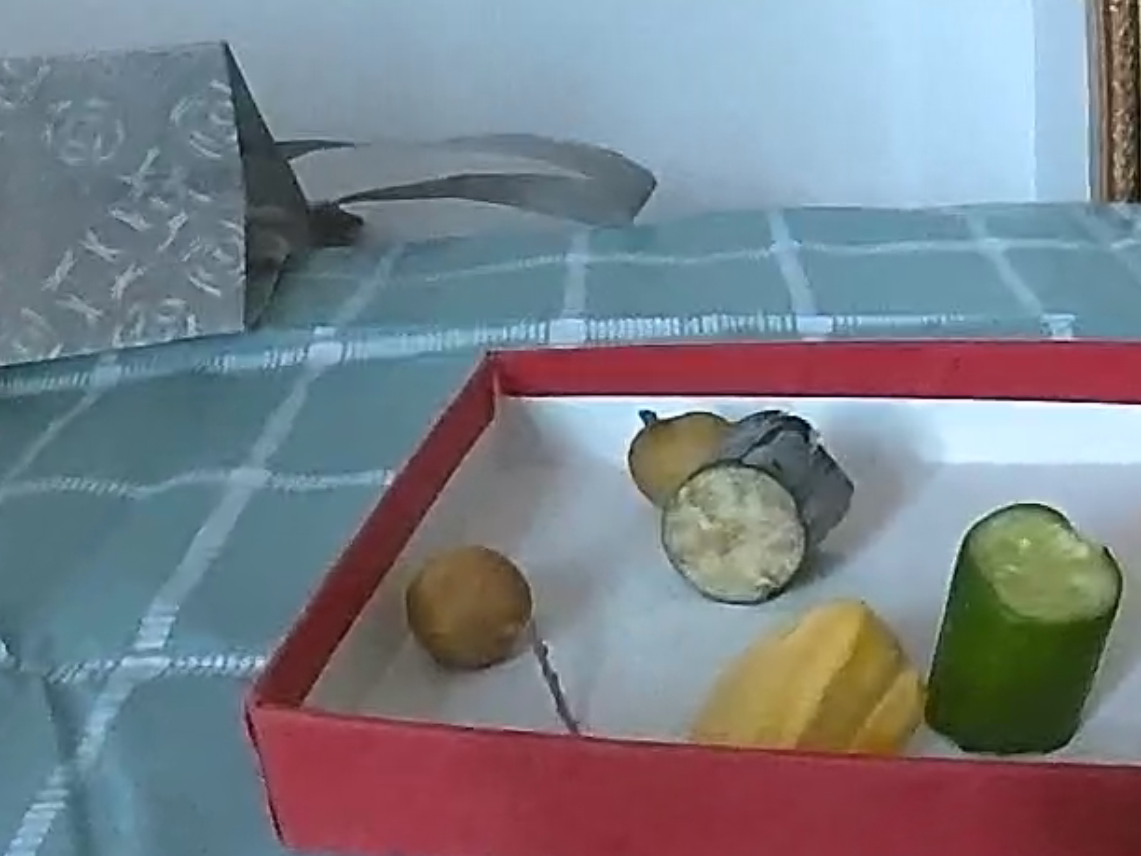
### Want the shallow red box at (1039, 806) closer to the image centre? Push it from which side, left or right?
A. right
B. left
A

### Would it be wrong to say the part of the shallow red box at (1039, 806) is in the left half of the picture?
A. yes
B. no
A

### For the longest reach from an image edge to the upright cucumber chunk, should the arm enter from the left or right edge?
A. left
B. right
A

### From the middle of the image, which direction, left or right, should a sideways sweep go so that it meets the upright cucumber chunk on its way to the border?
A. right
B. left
A

